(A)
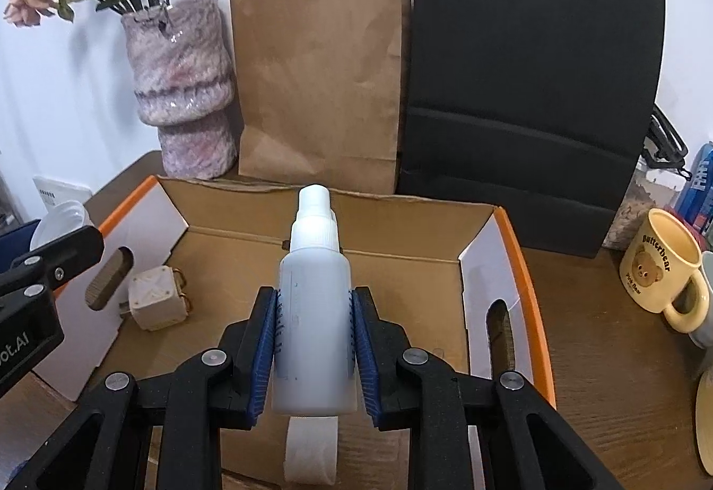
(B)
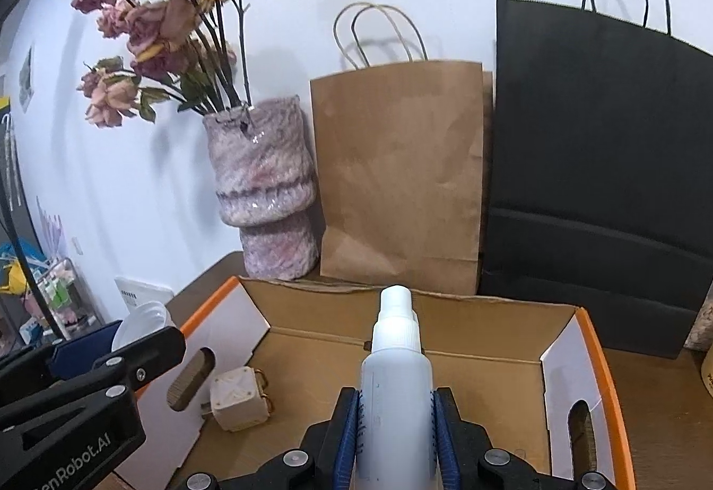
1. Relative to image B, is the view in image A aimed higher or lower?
lower
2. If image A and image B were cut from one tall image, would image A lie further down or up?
down
